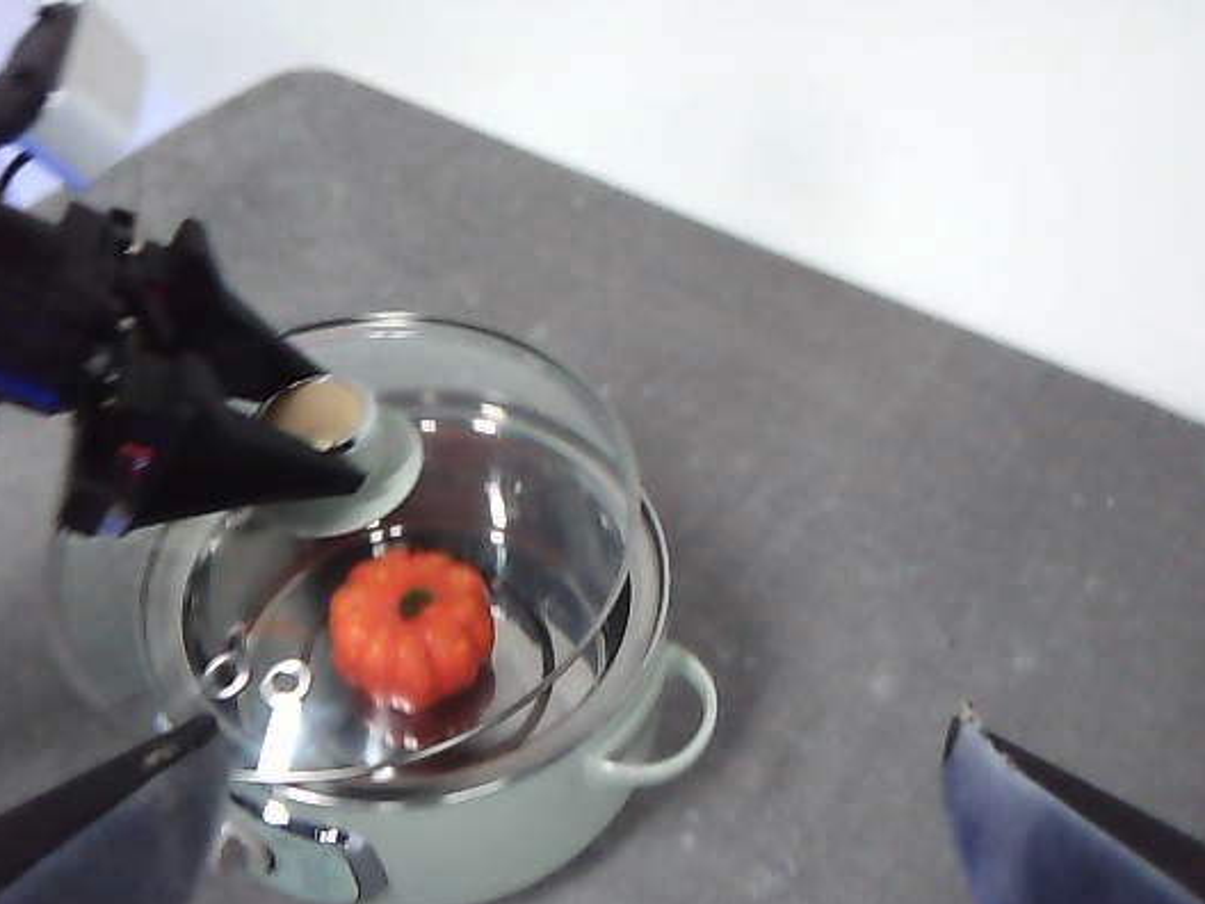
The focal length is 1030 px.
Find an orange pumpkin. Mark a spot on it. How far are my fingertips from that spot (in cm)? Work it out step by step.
Where the fingertips would meet: pixel (588, 743), depth: about 13.4 cm
Orange pumpkin: pixel (411, 622), depth: about 48.6 cm
Ahead = object depth - fingertip depth = 48.6 - 13.4 = 35.2 cm
Right of the fingertips: about -8.4 cm
Down from the fingertips: about 1.1 cm
Distance = sqrt(ahead^2 + right^2 + down^2) = sqrt(35.2^2 + (-8.4)^2 + 1.1^2) = 36.2 cm
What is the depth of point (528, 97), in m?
0.891
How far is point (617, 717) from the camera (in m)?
0.432
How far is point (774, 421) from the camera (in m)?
0.727
